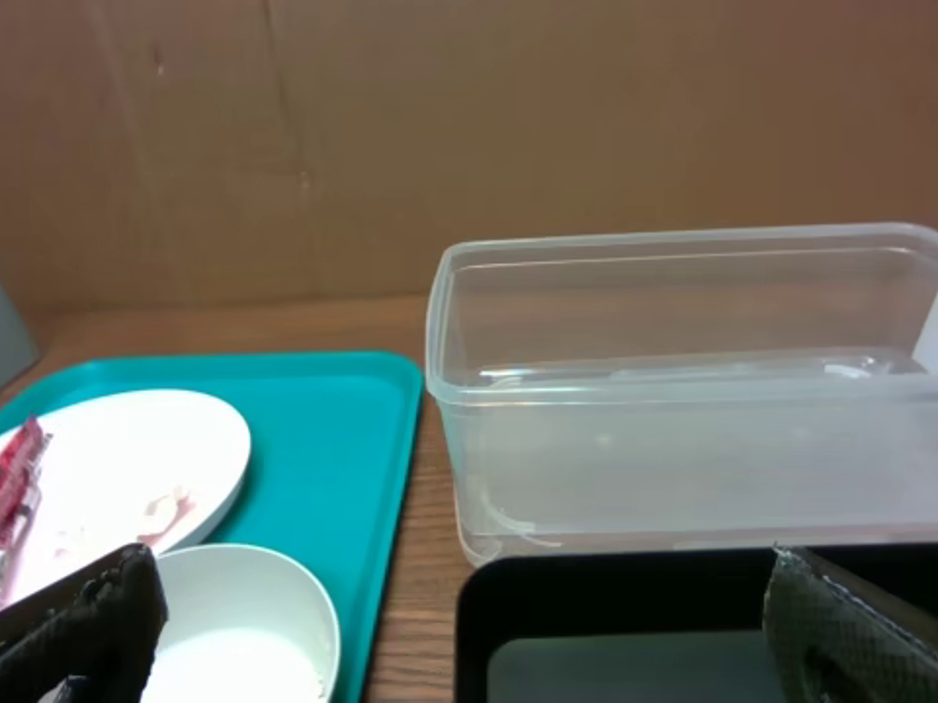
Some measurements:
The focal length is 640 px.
Say left or right: where is the teal tray at (325, 403) relative to the gripper in the picture? left
Which sideways direction is toward the plate at (143, 442) for the gripper, left or right? left
